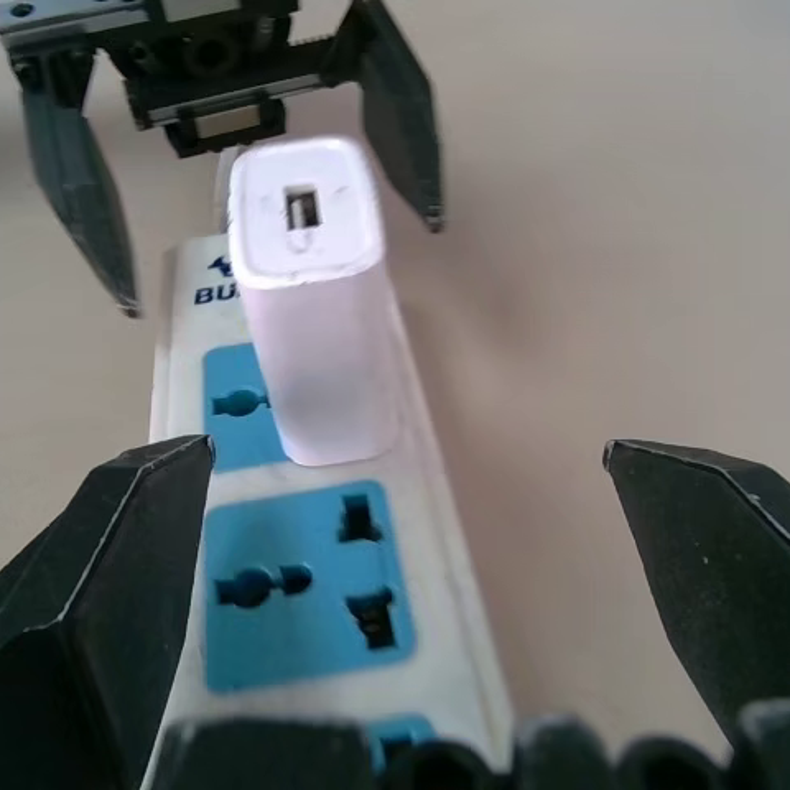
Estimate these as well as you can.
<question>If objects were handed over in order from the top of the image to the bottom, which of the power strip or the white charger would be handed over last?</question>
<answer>the power strip</answer>
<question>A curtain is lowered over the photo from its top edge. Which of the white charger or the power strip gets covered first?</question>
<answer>the white charger</answer>
